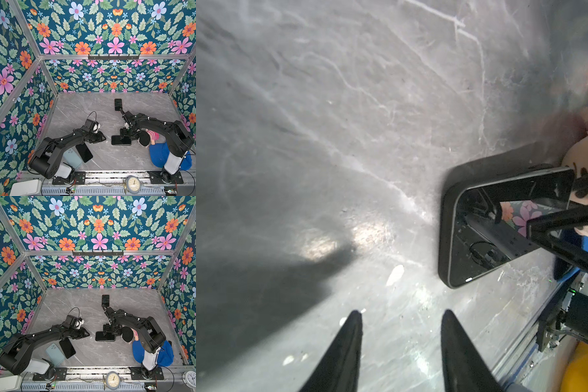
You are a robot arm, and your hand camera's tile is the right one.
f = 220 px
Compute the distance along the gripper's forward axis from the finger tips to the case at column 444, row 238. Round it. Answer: 0.06m
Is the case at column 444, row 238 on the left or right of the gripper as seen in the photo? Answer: right
